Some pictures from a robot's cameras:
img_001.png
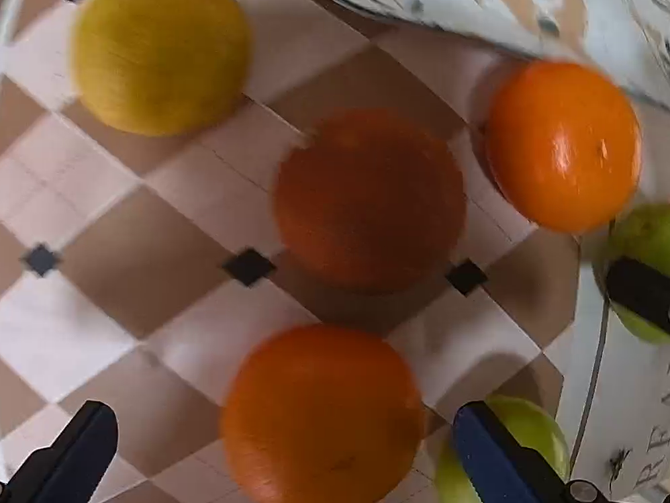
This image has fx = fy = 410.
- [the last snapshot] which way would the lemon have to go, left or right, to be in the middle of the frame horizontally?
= right
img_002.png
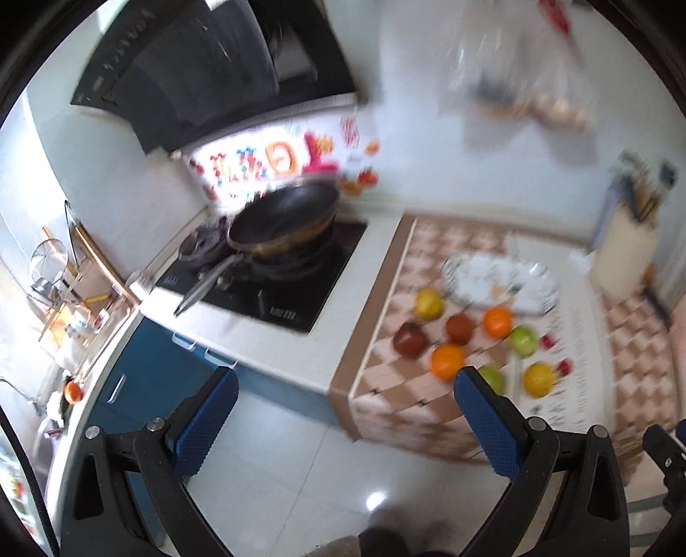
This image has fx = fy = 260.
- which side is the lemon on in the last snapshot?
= right
